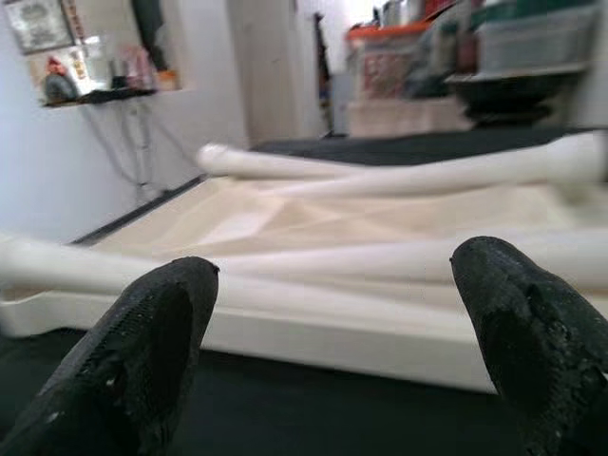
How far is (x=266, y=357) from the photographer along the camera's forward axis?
0.758ft

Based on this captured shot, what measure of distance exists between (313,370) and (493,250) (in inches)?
6.75

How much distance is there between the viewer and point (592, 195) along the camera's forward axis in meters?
0.38

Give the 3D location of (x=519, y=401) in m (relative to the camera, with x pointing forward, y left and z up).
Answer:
(0.073, -0.041, -0.034)

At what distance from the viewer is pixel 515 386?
74 mm

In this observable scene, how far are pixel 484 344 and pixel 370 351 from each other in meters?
0.13

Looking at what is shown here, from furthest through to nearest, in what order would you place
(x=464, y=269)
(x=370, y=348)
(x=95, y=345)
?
(x=370, y=348) → (x=464, y=269) → (x=95, y=345)

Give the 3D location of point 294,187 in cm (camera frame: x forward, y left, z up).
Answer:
(49.4, 1.3, 4.6)

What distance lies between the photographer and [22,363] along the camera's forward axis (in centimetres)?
27.4

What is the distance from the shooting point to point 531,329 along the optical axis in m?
0.07

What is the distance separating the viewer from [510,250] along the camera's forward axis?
3.41 inches

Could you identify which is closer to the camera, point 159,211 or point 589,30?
point 159,211

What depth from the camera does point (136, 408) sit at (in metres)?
0.06

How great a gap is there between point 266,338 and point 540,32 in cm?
117.9

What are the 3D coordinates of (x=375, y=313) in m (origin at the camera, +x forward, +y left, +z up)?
(0.219, -0.040, -0.051)

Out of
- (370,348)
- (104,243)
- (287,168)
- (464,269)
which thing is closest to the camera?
(464,269)

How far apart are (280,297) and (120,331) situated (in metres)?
0.17

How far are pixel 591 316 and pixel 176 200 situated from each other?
0.49m

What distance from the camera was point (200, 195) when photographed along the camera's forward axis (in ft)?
1.76

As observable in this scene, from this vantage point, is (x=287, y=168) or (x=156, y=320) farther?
(x=287, y=168)

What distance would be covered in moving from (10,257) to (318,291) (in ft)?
0.75

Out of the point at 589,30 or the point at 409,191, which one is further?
the point at 589,30

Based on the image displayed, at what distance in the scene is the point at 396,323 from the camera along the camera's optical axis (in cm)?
21.0
